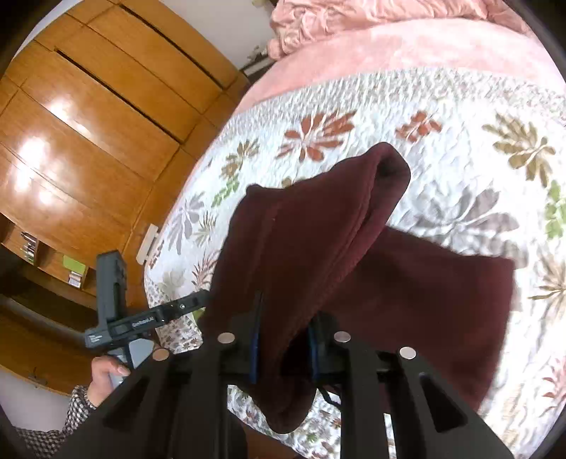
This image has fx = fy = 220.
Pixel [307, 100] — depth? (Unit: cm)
It's roughly 44.8 cm from the lens.

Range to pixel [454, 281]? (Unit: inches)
Its depth is about 5.2 in.

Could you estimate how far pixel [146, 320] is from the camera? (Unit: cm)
Roughly 16.6 cm from the viewpoint.

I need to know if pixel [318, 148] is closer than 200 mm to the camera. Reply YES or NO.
NO

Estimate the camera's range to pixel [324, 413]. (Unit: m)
That's 0.169 m.

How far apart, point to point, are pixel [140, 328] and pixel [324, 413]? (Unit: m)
Somewhere around 0.203 m.

